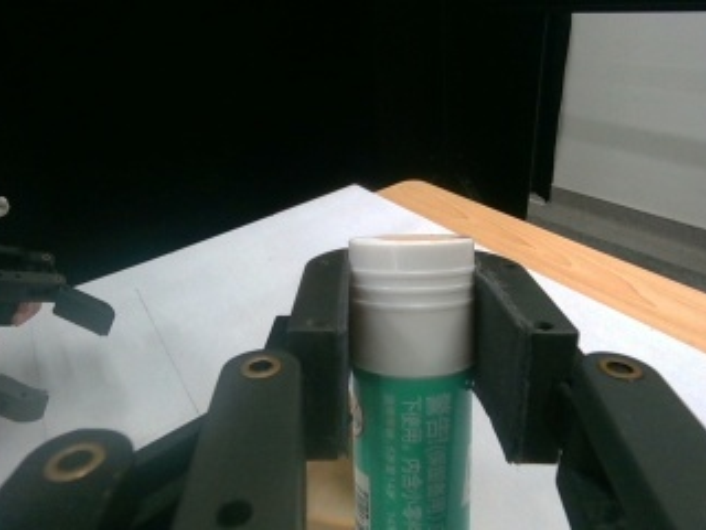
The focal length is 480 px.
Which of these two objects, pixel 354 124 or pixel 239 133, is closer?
pixel 239 133

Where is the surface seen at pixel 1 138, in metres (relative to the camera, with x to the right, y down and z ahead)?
(-0.542, -0.196, 0.750)

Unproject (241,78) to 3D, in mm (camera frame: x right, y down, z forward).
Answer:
(-216, -362, 936)

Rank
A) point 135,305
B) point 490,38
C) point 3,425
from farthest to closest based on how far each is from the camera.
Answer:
point 490,38 > point 135,305 > point 3,425

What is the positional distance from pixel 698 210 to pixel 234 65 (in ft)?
4.613

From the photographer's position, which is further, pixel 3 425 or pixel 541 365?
pixel 3 425

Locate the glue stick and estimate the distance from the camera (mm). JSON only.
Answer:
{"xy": [411, 365], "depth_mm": 89}

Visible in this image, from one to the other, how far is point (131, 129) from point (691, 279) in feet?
5.161

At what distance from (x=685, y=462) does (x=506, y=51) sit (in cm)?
129.1

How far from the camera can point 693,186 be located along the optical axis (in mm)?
1419

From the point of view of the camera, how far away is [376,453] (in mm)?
94

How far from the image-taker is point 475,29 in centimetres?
119.0

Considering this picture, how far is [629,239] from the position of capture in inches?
63.40

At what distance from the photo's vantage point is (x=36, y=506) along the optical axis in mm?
51

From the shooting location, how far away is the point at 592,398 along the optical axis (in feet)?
0.211

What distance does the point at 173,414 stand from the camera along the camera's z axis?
33.6 cm

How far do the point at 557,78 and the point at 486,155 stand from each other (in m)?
0.517

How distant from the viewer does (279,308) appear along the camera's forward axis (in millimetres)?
426
